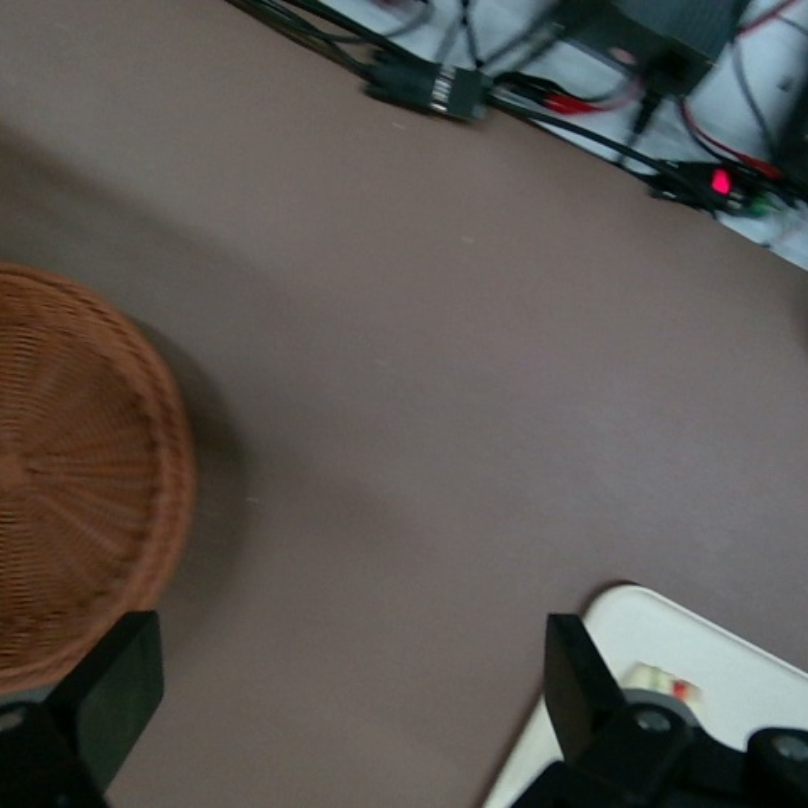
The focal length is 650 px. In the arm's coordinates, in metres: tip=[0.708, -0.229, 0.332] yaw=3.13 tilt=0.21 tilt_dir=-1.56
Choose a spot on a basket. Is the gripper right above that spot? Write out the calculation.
Basket: pixel (9, 470)
Where the gripper would land: (391, 501)
Gap right in the picture: about -0.278 m
Gap up in the picture: about 0.028 m
Picture right, in the arm's axes = (cos(yaw), sin(yaw)) = (cos(3.13), sin(3.13)) = (-1.000, 0.012)
Picture up, in the arm's axes = (-sin(yaw), cos(yaw)) = (-0.012, -1.000)
Move = gap right * picture right + gap up * picture up = -0.278 * (-1.000, 0.012) + 0.028 * (-0.012, -1.000) = (0.278, -0.031) m
Goal = tip + move = (0.708, -0.229) + (0.278, -0.031) = (0.986, -0.260) m
Distance to move = sqrt(0.278^2 + (-0.031)^2) = 0.280 m
Lined up (within 0.02 m)? 0.280 >= 0.02, so no
